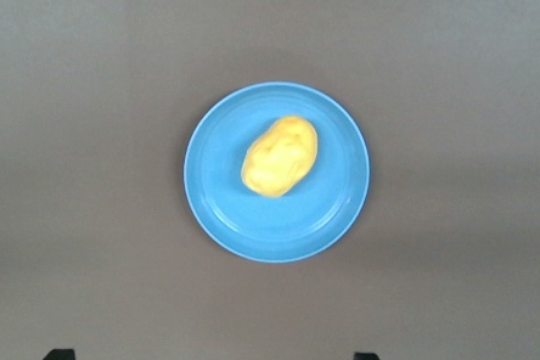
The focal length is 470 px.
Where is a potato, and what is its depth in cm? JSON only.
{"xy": [281, 155], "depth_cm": 47.5}
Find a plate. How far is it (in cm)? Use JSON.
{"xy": [223, 206], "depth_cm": 53.6}
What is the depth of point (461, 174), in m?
0.530
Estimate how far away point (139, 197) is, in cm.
54.1
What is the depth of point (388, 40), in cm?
49.4
